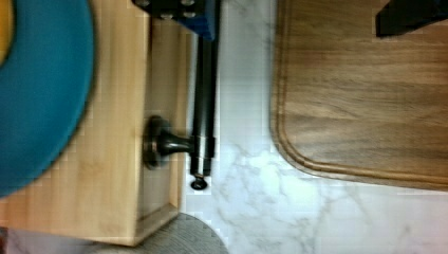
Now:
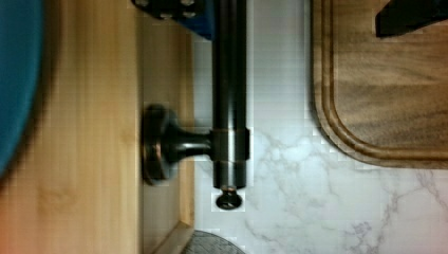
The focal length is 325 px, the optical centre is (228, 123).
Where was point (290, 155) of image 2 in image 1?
[253, 162]
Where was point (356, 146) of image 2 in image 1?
[297, 159]
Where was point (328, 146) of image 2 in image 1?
[281, 158]
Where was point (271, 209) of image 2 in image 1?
[237, 201]
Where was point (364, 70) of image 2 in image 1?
[307, 105]
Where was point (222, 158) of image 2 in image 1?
[196, 155]
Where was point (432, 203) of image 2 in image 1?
[355, 207]
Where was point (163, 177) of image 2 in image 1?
[156, 164]
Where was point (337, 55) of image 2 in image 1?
[288, 93]
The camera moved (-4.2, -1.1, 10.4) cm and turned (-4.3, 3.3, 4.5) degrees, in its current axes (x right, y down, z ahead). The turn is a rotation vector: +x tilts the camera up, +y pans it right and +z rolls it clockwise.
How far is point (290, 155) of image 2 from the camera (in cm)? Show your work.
Same point in image 1: (253, 162)
Lens distortion: small
Corrected for the turn = (253, 162) rotated by (4.3, -3.3, -4.5) degrees = (236, 136)
Shift in x = 236 - 290 = -54 px
Pixels from centre = 236 - 228 = 8 px
Depth = (focal length * move right - pixels from centre * move ahead) / shift = (325 * (-4.2) - 8 * 10.4) / (-54) = (-1365 - 83.2) / (-54) = -1448.2 / (-54) = 26.8 cm
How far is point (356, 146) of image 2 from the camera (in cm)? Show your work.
Same point in image 1: (297, 159)
Lens distortion: small
Corrected for the turn = (297, 159) rotated by (4.3, -3.3, -4.5) degrees = (279, 130)
Shift in x = 279 - 356 = -77 px
Pixels from centre = 279 - 228 = 51 px
Depth = (focal length * move right - pixels from centre * move ahead) / shift = (325 * (-4.2) - 51 * 10.4) / (-77) = (-1365 - 530.4) / (-77) = -1895.4 / (-77) = 24.6 cm
